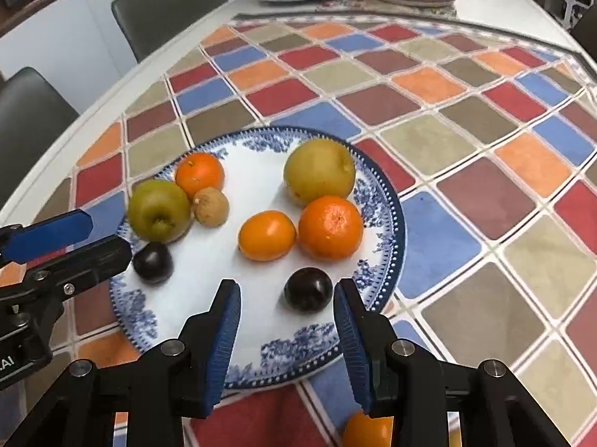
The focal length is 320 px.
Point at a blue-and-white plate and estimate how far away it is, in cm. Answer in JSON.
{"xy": [380, 260], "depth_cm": 18.3}
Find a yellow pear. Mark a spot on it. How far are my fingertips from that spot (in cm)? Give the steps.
Where the fingertips would meet: pixel (289, 290), depth ~ 12.9 cm
Yellow pear: pixel (319, 170), depth ~ 19.7 cm
Forward = object depth - fingertip depth = 19.7 - 12.9 = 6.8 cm
Right of the fingertips ~ 1.9 cm
Down from the fingertips ~ -5.7 cm
Total distance = sqrt(forward**2 + right**2 + down**2) = sqrt(6.8**2 + 1.9**2 + (-5.7)**2) = 9.1 cm
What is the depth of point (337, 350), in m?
0.151
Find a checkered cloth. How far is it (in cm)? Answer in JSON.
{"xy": [514, 208], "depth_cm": 19.8}
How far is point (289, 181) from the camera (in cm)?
21.2
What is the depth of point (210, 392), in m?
0.067
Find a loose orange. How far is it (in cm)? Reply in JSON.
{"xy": [366, 440], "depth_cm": 11.1}
